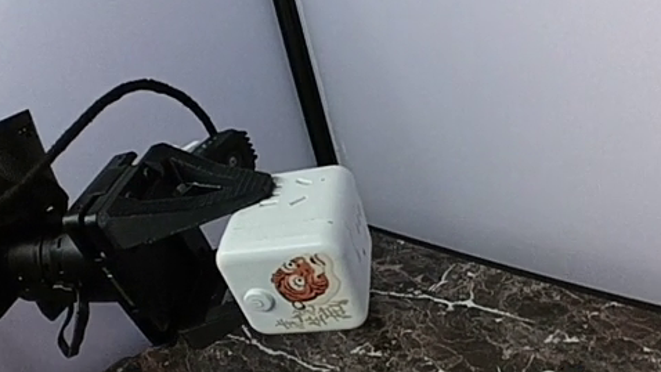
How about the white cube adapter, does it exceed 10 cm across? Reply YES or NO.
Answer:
NO.
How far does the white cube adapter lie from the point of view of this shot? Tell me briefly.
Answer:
About 18.3 cm.
